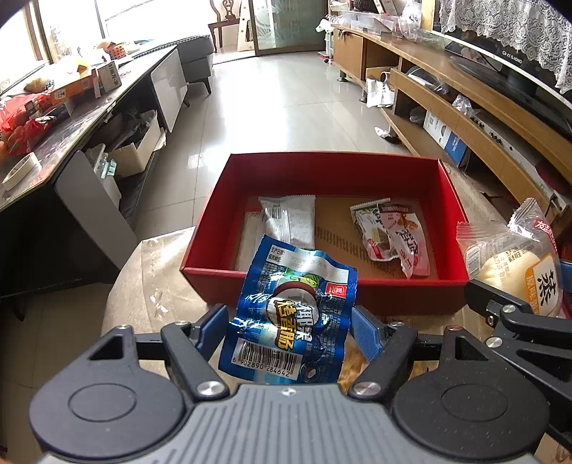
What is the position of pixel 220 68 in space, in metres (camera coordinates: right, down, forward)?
(-0.560, -1.475, 1.777)

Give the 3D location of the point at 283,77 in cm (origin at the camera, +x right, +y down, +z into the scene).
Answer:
(-2.9, -109.7, 145.9)

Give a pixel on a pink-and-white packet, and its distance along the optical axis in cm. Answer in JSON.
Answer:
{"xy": [408, 239], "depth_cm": 26.1}

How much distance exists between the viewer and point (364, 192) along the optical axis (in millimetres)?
340

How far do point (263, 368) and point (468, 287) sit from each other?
0.121 metres

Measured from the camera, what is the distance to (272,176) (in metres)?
0.339

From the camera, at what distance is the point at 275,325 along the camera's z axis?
0.134 metres

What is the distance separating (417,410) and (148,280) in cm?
31.7

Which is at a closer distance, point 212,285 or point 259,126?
point 212,285

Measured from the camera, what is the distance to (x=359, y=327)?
0.121m

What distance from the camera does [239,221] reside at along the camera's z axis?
0.329 meters

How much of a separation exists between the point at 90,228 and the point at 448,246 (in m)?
0.531

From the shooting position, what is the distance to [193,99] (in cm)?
134.0

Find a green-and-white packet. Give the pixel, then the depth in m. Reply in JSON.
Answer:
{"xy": [372, 232], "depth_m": 0.289}

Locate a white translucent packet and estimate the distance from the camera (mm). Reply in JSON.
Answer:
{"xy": [291, 221], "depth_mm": 288}

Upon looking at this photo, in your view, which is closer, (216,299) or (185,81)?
(216,299)

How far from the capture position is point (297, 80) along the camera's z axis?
1.396 meters

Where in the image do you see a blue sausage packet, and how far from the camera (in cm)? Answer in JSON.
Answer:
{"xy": [291, 311], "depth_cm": 13.7}

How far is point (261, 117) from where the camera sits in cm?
108.5

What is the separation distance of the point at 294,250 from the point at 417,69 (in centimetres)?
80.4

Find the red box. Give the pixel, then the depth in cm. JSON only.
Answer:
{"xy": [393, 299], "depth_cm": 21.8}

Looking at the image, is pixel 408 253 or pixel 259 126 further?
pixel 259 126

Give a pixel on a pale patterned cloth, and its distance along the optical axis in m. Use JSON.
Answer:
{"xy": [143, 286], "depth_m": 0.289}
